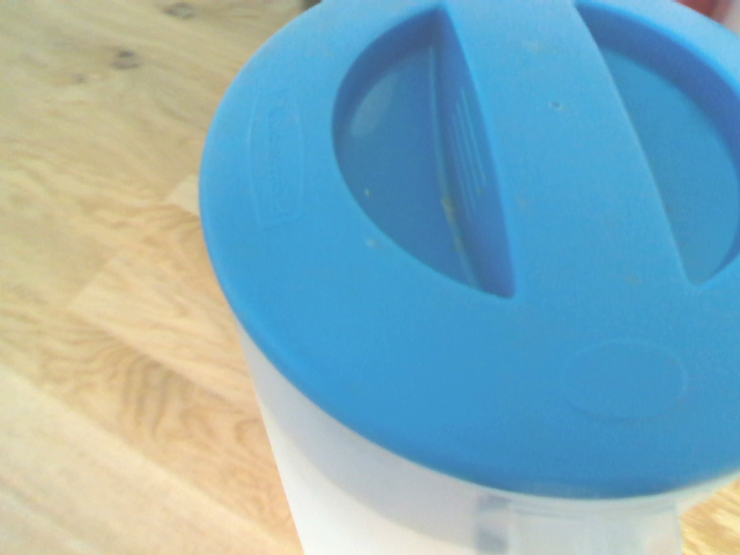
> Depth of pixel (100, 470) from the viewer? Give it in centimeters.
About 39.8 centimeters
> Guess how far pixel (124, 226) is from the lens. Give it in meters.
About 0.479 meters
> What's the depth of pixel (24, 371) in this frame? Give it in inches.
About 16.8 inches
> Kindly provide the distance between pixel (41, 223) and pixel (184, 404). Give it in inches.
About 6.7 inches
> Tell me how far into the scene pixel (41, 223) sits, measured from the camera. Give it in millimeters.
About 479 millimeters
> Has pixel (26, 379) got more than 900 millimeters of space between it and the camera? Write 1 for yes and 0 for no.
0
